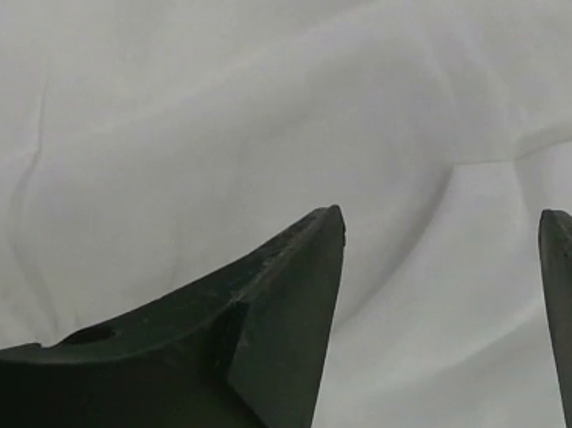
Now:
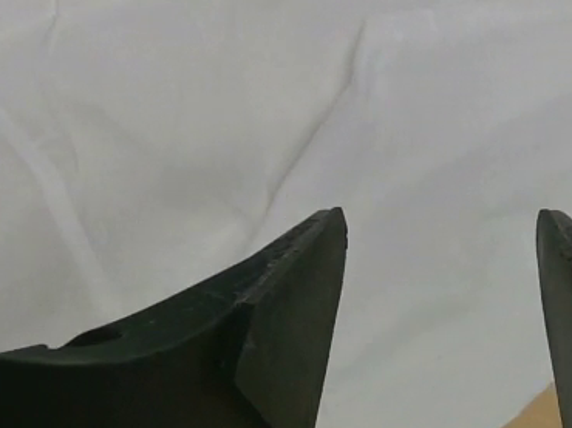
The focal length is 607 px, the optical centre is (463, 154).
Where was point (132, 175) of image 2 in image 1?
hidden
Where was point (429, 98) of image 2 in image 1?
[471, 236]
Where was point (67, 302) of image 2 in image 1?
out of view
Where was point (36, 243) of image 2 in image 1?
hidden
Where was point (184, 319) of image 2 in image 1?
on the gripper
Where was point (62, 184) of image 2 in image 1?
hidden
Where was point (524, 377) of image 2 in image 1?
out of view
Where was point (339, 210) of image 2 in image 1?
on the gripper
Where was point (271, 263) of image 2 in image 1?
on the gripper
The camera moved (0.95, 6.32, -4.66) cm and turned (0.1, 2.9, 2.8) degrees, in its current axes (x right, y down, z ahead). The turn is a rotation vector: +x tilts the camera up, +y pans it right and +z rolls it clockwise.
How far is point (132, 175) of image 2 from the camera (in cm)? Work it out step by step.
Match in image 1: hidden, so can't triangulate
Depth ~ 25.7 cm
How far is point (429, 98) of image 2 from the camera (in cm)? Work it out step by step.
Match in image 1: (471, 236)
Lens distortion: small
Corrected for the turn = (471, 236) rotated by (-0.1, -2.9, -2.8) degrees = (444, 237)
Shift in y = 237 - 98 = 139 px
Pixels from centre = 237 - 154 = 83 px
Depth = (focal length * move down - pixels from centre * move ahead) / shift = (607 * 6.32 - 83 * (-4.66)) / 139 = (3836.24 - (-386.78)) / 139 = 4223.02 / 139 = 30.4 cm
